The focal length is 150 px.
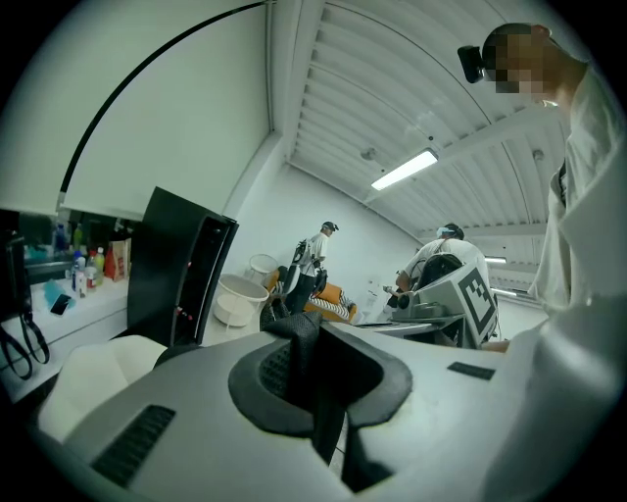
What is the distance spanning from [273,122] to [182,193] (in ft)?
5.580

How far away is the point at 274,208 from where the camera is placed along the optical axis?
2.939m

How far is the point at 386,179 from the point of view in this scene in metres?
1.958

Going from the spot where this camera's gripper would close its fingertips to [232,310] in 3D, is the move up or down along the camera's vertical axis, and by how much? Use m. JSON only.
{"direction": "down", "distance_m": 0.558}

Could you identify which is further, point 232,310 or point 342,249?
point 342,249

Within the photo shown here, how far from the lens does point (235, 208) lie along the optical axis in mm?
1866

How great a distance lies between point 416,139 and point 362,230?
220.5 cm

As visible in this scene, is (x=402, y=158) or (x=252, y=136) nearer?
(x=252, y=136)

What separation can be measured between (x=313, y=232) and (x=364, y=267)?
1.472m

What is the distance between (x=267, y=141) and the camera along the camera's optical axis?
192.8cm

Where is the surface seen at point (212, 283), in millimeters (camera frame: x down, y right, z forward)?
(239, -733, 913)

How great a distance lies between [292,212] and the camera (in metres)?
3.028

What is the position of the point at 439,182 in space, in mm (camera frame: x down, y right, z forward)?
(-1072, 1969, 1820)

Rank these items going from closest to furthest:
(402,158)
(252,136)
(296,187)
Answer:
(252,136), (402,158), (296,187)

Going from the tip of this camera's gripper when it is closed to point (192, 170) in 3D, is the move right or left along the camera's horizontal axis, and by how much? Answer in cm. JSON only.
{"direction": "left", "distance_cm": 103.1}

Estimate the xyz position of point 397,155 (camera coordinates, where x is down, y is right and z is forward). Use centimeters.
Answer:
(-141.3, 121.8, 181.4)

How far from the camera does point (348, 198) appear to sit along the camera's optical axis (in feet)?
10.812

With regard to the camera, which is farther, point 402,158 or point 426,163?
point 402,158

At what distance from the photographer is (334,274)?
127.73 inches

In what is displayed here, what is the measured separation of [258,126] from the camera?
152.9 centimetres

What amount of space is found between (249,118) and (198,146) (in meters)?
0.784

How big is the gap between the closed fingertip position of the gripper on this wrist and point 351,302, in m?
2.973

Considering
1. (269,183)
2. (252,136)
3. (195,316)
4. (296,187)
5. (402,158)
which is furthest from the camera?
(296,187)

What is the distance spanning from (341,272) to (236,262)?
223.6 centimetres

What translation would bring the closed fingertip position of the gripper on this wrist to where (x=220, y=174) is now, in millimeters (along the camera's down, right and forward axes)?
(-897, -1051, 1257)

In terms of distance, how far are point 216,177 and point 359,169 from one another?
2.392 meters

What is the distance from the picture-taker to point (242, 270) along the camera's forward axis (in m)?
2.796
